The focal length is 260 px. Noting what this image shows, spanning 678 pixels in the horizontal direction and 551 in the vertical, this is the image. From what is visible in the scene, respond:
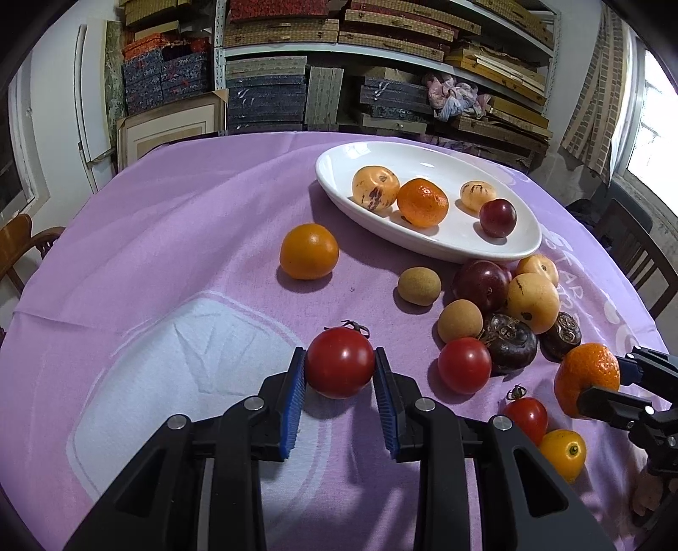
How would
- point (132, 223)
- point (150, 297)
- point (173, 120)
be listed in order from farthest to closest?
point (173, 120) → point (132, 223) → point (150, 297)

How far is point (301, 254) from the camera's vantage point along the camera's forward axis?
16.1 centimetres

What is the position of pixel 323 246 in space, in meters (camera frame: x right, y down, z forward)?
(-0.011, -0.027, 0.164)

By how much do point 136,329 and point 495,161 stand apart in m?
1.667

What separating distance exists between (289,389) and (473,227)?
0.795ft

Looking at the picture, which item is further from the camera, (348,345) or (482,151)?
(482,151)

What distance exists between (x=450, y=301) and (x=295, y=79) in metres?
1.291

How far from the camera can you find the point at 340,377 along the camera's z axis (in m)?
0.104

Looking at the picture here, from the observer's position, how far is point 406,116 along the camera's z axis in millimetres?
1099

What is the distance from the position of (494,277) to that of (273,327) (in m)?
0.145

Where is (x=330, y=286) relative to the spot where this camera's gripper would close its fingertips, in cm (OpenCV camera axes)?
(-0.7, -3.6, 4.8)

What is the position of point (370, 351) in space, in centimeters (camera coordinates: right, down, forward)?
(1.3, 2.8, 11.4)

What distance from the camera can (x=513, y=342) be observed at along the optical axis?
134 millimetres

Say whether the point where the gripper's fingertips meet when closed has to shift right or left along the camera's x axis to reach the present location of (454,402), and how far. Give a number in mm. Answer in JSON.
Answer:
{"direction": "right", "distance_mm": 64}

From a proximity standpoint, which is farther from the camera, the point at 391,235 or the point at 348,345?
the point at 391,235

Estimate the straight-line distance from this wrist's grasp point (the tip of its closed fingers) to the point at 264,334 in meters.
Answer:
0.049

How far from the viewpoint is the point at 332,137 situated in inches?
17.75

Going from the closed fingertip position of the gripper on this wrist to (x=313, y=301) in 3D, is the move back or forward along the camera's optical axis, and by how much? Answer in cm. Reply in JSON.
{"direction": "forward", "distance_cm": 3.9}

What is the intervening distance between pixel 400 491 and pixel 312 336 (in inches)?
3.94

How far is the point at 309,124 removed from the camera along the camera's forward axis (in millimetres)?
1131

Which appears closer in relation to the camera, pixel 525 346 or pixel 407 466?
pixel 407 466

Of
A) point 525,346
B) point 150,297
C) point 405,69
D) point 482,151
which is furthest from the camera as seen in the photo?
point 482,151

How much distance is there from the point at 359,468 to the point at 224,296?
129 millimetres

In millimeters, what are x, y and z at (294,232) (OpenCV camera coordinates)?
(-30, -37, 167)

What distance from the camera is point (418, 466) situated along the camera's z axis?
10.4 cm

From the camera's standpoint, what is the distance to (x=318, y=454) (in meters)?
0.107

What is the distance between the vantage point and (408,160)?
33.1 cm
